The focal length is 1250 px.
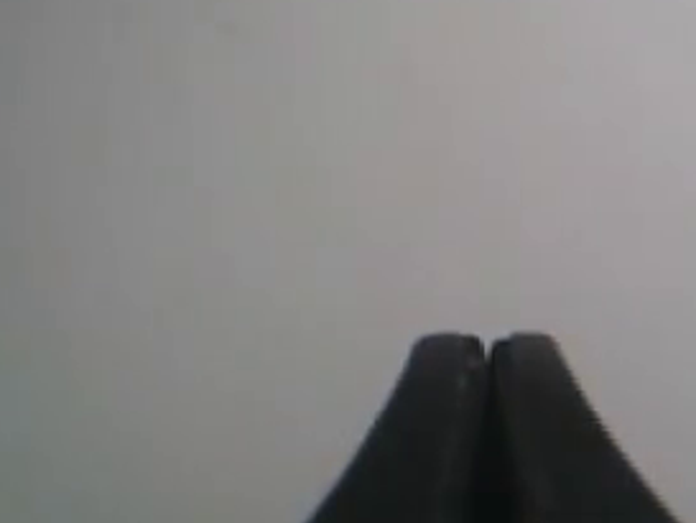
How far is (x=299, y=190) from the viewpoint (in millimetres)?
413

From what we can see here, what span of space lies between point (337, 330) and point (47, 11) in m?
0.149

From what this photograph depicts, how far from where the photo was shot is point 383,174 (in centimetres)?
41.1

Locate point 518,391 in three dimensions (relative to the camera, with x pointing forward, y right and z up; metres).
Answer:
(0.103, 0.014, -0.010)

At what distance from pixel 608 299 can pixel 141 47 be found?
17.7 cm

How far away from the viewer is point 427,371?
108mm

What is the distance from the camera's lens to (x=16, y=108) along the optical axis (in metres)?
0.431

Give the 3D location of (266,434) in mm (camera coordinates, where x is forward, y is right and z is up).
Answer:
(403, -24, -52)

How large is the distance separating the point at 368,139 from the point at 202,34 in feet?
0.224

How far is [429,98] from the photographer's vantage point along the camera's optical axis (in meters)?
0.412

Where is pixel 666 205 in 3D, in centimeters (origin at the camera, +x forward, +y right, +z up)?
(39.6, 10.2, 1.7)

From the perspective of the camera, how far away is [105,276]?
16.45 inches

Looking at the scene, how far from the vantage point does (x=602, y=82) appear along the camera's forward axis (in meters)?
0.405

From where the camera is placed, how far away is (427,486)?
0.090 m

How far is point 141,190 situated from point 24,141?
43mm

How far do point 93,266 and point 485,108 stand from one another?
0.136m

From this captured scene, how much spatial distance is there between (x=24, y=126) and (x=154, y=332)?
0.274 ft

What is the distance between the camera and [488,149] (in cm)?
40.7
